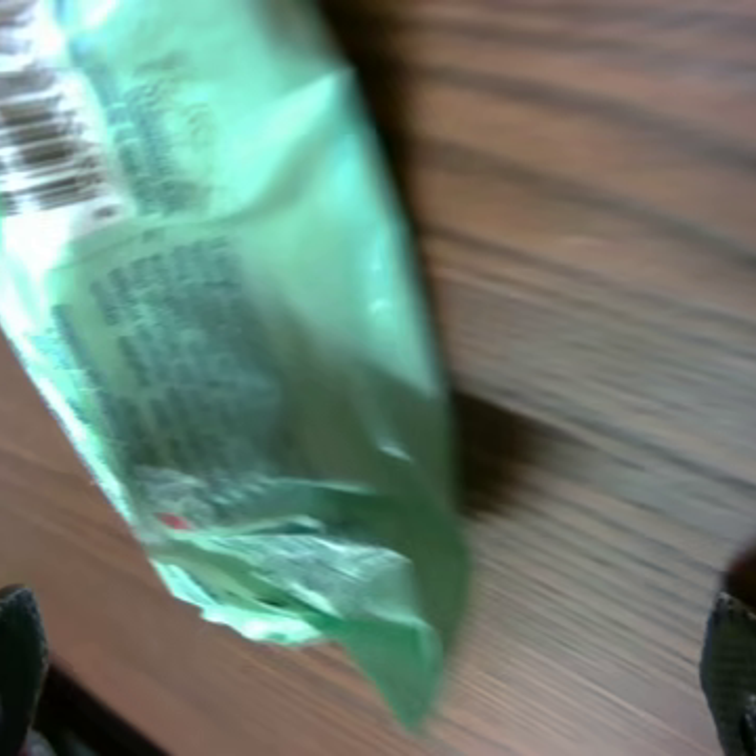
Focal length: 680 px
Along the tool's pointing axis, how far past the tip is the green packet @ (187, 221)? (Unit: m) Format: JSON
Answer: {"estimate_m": 0.010}
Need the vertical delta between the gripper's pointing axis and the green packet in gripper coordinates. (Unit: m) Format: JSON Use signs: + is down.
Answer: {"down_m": -0.054}
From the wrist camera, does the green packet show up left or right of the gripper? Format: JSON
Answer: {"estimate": "left"}
